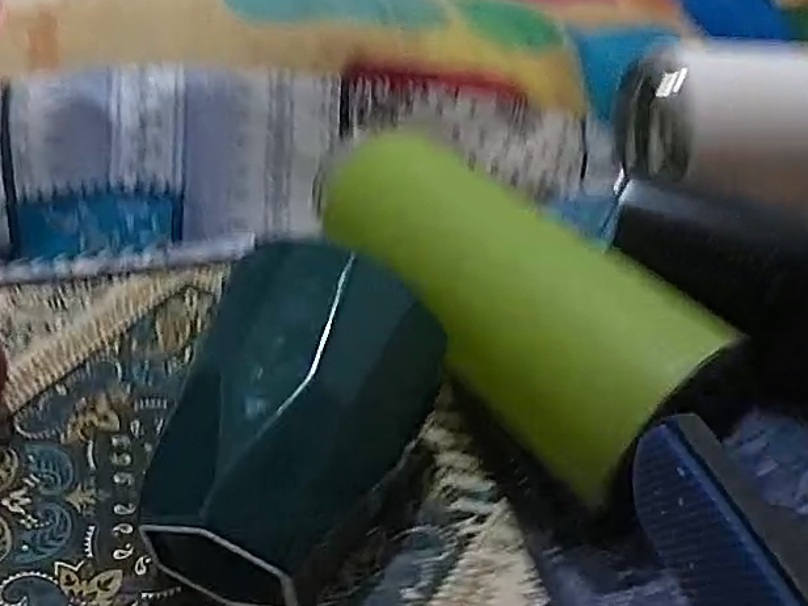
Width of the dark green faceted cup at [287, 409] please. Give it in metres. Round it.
It measures about 0.06 m.
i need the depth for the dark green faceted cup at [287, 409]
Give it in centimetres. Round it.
19 cm or so.
